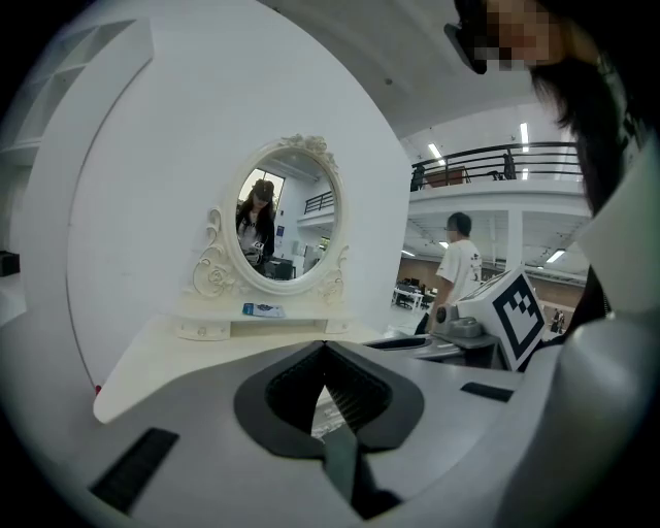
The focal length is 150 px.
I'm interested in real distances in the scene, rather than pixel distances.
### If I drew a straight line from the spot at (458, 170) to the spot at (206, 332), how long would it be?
Best guess: 391.1 cm.

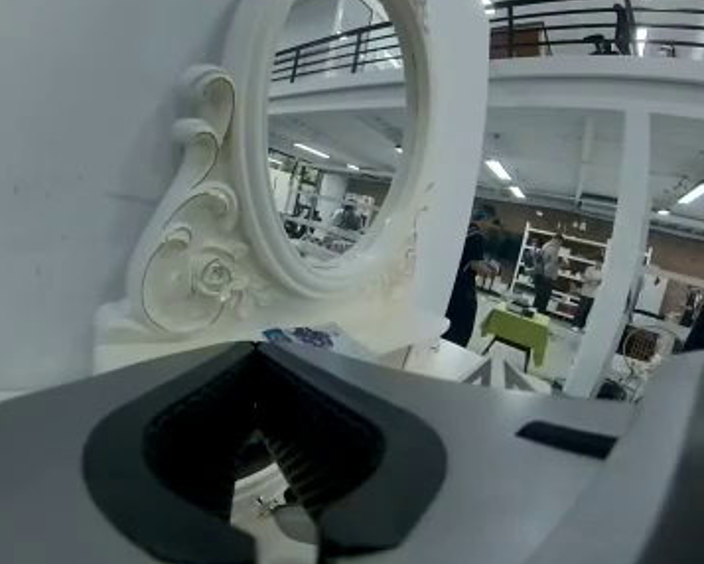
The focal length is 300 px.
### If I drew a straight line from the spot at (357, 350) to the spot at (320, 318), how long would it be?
Best guess: 9.3 cm.

